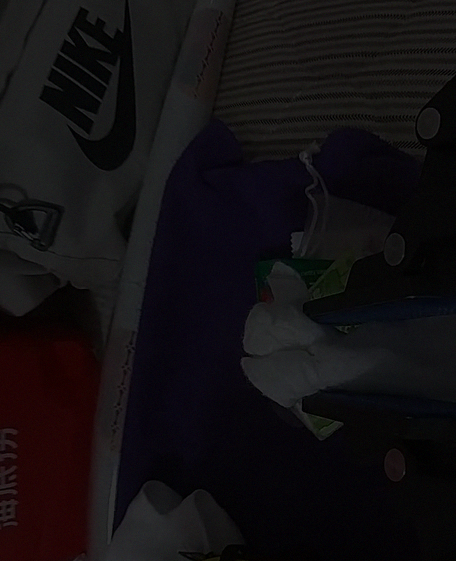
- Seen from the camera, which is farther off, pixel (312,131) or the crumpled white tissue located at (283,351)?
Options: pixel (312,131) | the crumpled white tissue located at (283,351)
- pixel (312,131)
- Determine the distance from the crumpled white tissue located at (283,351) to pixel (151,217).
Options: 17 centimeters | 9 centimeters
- 17 centimeters
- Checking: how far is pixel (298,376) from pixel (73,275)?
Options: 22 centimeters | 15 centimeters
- 22 centimeters
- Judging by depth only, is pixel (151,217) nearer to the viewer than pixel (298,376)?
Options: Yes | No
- No
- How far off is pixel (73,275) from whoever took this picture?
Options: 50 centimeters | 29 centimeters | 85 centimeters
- 29 centimeters
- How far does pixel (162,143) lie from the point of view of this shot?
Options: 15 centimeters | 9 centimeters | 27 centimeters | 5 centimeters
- 27 centimeters
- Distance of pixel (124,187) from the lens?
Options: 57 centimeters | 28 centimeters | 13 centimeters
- 28 centimeters
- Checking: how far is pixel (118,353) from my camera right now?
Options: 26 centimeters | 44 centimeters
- 26 centimeters
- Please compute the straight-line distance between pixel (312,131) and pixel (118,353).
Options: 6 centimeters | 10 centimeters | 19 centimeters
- 19 centimeters
